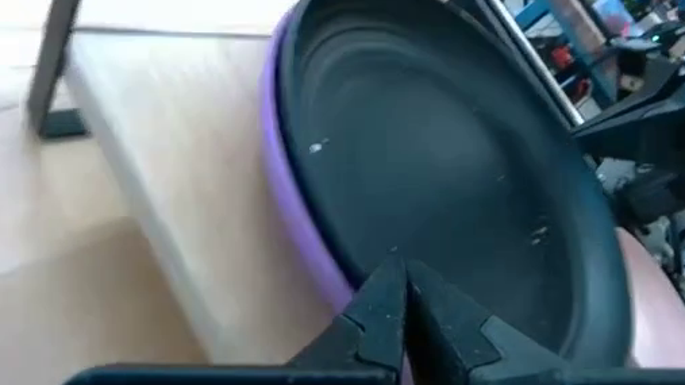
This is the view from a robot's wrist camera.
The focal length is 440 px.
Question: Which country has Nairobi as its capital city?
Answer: Kenya

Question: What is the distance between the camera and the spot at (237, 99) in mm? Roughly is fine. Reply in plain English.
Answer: Measured from the camera, the spot at (237, 99) is 162 mm away.

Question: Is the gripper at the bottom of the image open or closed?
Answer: The gripper is closed.

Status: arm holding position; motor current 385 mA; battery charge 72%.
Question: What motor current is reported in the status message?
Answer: 385 mA

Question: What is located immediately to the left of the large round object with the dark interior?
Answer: A pale, flat, board-like surface

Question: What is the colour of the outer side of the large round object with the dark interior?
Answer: The outer side is purple.

